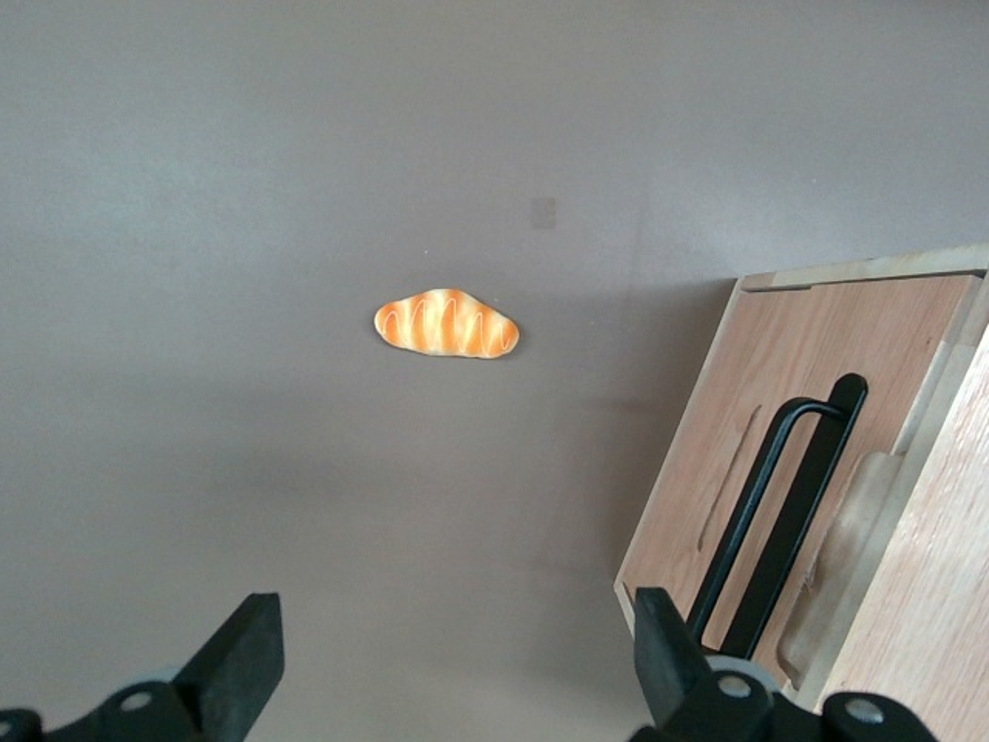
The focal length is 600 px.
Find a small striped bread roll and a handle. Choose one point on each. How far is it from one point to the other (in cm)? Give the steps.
Small striped bread roll: at (441, 320), depth ~ 55.3 cm
Handle: at (839, 413), depth ~ 33.1 cm
Offset across the image ~ 25.3 cm
Depth offset = 55.3 - 33.1 = 22.2 cm
Distance = sqrt(offset across the image**2 + depth offset**2) = sqrt(25.3**2 + 22.2**2) = 33.7 cm
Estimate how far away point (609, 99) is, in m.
0.565
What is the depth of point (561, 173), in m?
0.573
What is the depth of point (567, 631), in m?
0.629
